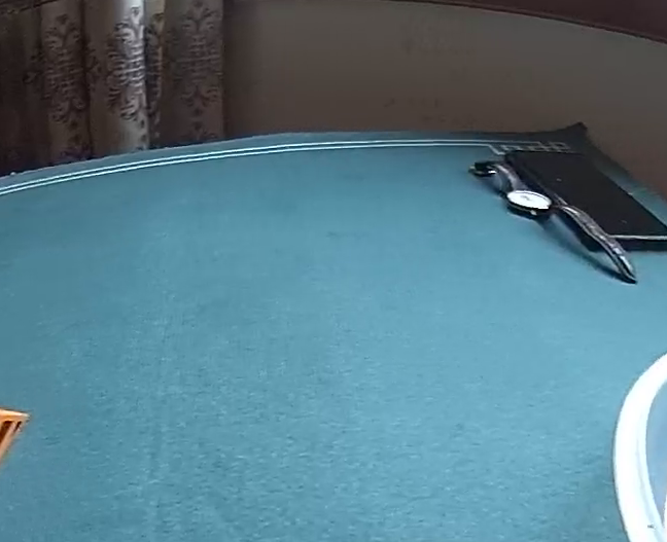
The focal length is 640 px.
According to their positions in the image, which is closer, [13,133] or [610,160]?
[610,160]

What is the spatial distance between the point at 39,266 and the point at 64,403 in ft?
0.47

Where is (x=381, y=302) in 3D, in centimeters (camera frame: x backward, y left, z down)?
(-33.1, -2.5, 1.7)

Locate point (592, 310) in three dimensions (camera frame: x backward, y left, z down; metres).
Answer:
(-0.328, -0.141, 0.018)

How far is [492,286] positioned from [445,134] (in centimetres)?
27.2

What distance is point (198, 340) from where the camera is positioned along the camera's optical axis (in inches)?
12.05

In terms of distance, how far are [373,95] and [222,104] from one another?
0.22 meters

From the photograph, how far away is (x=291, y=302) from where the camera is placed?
1.088 ft

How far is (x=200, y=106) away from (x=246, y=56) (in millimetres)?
83

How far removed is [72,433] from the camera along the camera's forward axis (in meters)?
0.25

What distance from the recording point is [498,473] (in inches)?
8.92

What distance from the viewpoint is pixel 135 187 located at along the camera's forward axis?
47.7cm

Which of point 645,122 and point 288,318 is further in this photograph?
point 645,122

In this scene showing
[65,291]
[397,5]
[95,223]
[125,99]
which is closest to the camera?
[65,291]

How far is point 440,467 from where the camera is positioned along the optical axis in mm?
230

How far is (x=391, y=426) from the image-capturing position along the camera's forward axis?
9.86 inches

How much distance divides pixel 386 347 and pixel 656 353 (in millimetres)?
140

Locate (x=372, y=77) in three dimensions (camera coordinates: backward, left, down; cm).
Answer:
(-69.5, -3.5, -22.0)

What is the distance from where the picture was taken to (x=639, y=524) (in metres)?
0.16

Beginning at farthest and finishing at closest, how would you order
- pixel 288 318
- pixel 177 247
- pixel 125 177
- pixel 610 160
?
pixel 610 160 → pixel 125 177 → pixel 177 247 → pixel 288 318

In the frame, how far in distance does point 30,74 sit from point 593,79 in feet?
2.29

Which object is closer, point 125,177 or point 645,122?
point 125,177

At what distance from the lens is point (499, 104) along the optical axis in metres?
0.63
